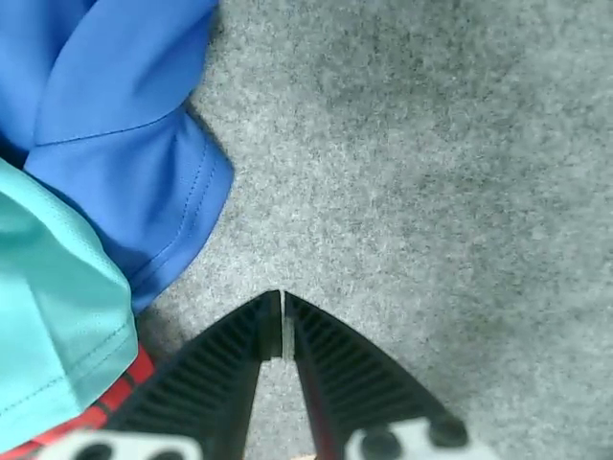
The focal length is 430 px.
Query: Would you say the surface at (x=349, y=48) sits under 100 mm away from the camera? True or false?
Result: false
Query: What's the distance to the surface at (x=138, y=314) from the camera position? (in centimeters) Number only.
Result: 22.1
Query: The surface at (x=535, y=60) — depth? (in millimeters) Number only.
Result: 184
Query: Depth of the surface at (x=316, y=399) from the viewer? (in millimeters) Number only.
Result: 89
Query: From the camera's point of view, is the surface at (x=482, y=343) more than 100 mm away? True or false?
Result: true
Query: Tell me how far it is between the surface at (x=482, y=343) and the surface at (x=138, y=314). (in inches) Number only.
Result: 7.2
